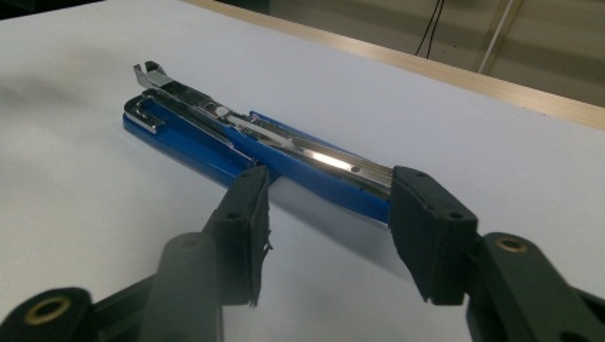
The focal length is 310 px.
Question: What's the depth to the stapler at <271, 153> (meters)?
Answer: 0.17

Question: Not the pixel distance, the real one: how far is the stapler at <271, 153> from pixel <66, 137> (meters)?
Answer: 0.16

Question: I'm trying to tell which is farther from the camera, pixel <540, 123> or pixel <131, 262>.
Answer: pixel <540, 123>

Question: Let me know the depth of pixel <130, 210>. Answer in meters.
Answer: 0.17

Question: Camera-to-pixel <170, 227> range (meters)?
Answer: 0.16

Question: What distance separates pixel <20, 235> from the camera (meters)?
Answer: 0.16

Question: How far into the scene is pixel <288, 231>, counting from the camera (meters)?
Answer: 0.17

